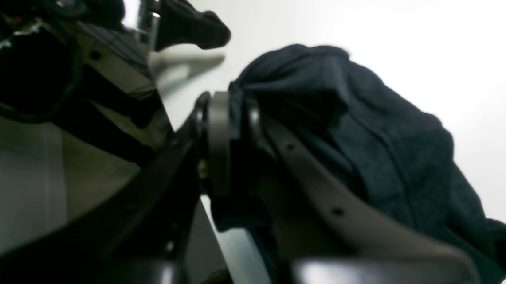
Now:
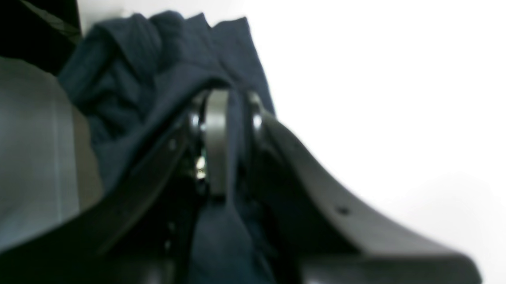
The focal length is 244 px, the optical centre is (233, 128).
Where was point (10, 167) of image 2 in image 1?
[0, 243]
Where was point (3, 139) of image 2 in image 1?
out of view
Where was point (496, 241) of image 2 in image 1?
out of view
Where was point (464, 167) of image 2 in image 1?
out of view
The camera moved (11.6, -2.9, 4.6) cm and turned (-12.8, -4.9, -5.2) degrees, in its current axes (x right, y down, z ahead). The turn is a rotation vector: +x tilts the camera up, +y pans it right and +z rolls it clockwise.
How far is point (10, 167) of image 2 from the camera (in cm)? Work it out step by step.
Same point in image 1: (0, 243)
Lens distortion: too large to triangulate
Estimated depth ≈ 116.0 cm
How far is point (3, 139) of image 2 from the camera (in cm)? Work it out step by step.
Same point in image 1: out of view, so can't triangulate
Estimated depth ≈ 117.1 cm
